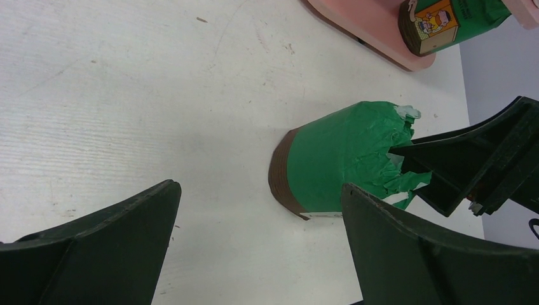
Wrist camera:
Which of the green-wrapped brown roll seen at (x=343, y=159) and the green roll seen at (x=451, y=21) is at the front, depth-wise?
1. the green roll 2. the green-wrapped brown roll
Answer:
2. the green-wrapped brown roll
I want to know how far the surface at (x=413, y=20) is from the camera.
1. 22.9 centimeters 2. 97.0 centimeters 3. 47.2 centimeters
Answer:
3. 47.2 centimeters
Which one is closer up, the surface at (x=427, y=163) or the pink shelf seen at (x=356, y=21)?
1. the pink shelf seen at (x=356, y=21) 2. the surface at (x=427, y=163)
Answer:
2. the surface at (x=427, y=163)
For this image, determine the depth of the surface at (x=347, y=253).
1. 208.5 centimeters 2. 67.9 centimeters 3. 118.9 centimeters 4. 38.7 centimeters
Answer:
4. 38.7 centimeters
I want to know how far the surface at (x=123, y=253) is from the camera.
1. 18.0 centimeters 2. 2.5 centimeters 3. 4.8 centimeters 4. 9.3 centimeters
Answer:
4. 9.3 centimeters
What's the camera's distance to the surface at (x=290, y=254)?
1. 11.7 centimeters 2. 19.7 centimeters 3. 6.9 centimeters 4. 33.2 centimeters
Answer:
4. 33.2 centimeters
I'd like the distance from the camera to the surface at (x=438, y=142).
1. 35.0 centimeters 2. 21.8 centimeters
Answer:
2. 21.8 centimeters
At what distance from the camera does the surface at (x=47, y=136) appear?
1. 12.1 centimeters 2. 68.5 centimeters 3. 21.5 centimeters 4. 38.4 centimeters
Answer:
3. 21.5 centimeters
